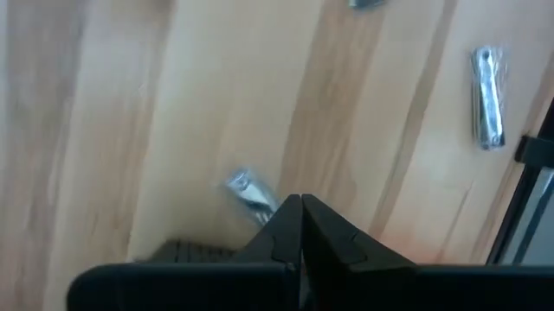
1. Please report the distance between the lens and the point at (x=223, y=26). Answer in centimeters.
around 17.1 cm
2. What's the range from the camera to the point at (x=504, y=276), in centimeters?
around 3.4 cm
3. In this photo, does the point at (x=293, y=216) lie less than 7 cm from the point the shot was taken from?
no
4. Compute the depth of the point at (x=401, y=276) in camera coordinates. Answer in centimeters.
around 3.8 cm
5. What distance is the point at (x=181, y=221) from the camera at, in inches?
around 7.5 in
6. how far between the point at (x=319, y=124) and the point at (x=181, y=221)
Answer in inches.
around 4.6 in
